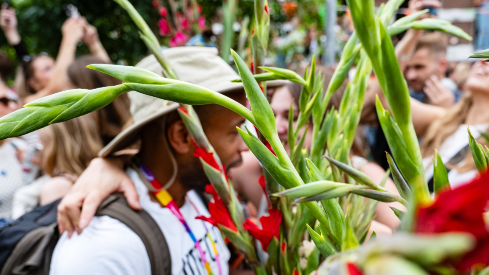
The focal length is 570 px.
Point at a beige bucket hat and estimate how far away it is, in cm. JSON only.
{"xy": [187, 72], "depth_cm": 108.2}
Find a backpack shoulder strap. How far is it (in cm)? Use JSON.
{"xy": [157, 272], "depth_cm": 101.3}
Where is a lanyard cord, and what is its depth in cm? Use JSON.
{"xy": [198, 247], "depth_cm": 113.7}
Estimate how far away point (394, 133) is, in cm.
49.5
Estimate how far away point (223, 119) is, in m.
1.043
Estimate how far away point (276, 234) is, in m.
0.741
